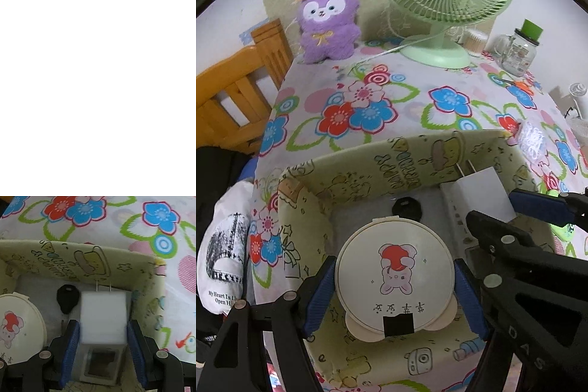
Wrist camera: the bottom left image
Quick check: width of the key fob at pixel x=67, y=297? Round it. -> 3 centimeters
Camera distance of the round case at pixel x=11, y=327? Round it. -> 12 centimeters
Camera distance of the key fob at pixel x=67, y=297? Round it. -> 21 centimeters
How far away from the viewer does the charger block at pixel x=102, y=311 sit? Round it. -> 13 centimeters
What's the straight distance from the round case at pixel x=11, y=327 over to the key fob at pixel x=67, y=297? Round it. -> 10 centimeters
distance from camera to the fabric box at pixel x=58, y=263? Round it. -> 16 centimeters
